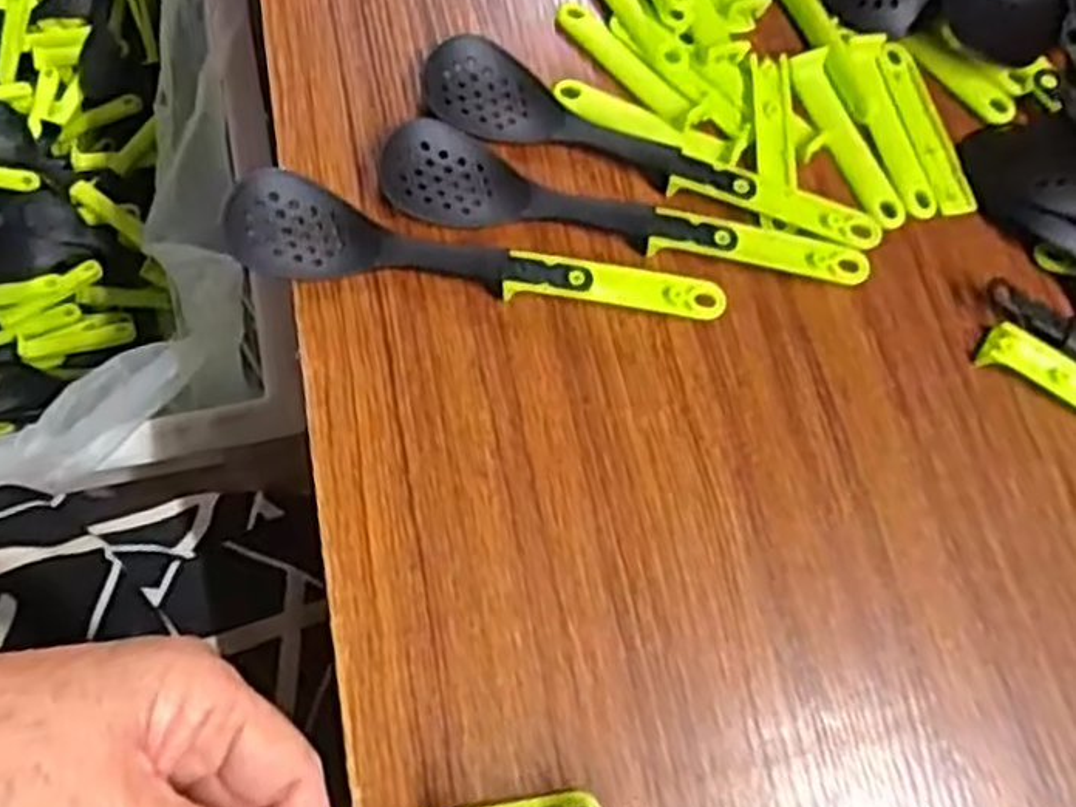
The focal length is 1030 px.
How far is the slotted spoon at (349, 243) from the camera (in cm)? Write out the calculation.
Opposite edges: (231, 192), (717, 319)
Real size parallel to the image plane ~ 18.0 cm
Apparent size = sqrt((717 - 231)**2 + (319 - 192)**2) = 502 px
Distance from the camera = focal length * real size / apparent size = 1030 * 18.0 / 502 = 36.9 cm
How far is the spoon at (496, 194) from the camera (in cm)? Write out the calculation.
Opposite edges: (384, 138), (856, 286)
Real size parallel to the image plane ~ 18.3 cm
Apparent size = sqrt((856 - 384)**2 + (286 - 138)**2) = 495 px
Distance from the camera = focal length * real size / apparent size = 1030 * 18.3 / 495 = 38.1 cm
